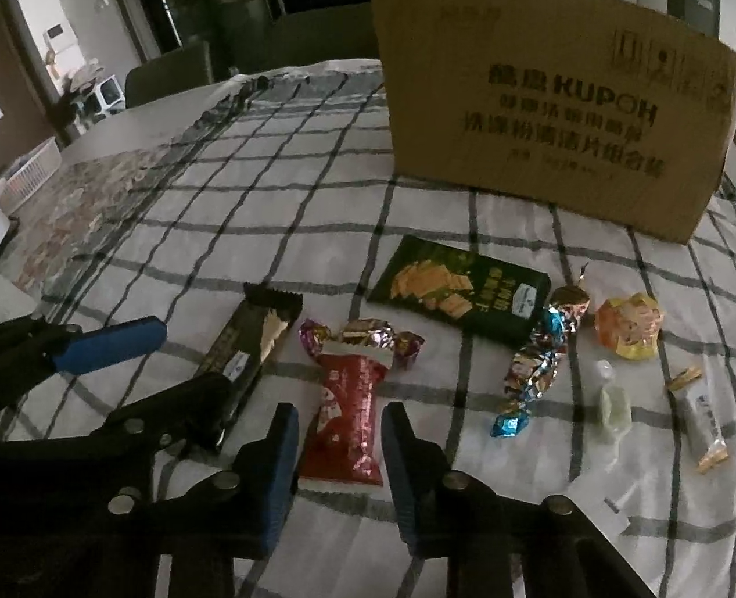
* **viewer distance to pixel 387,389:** 156 millimeters
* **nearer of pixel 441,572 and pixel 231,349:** Pixel 441,572
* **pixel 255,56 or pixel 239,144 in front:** Pixel 239,144
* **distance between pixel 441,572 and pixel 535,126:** 227 millimeters
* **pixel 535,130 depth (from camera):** 180 millimeters
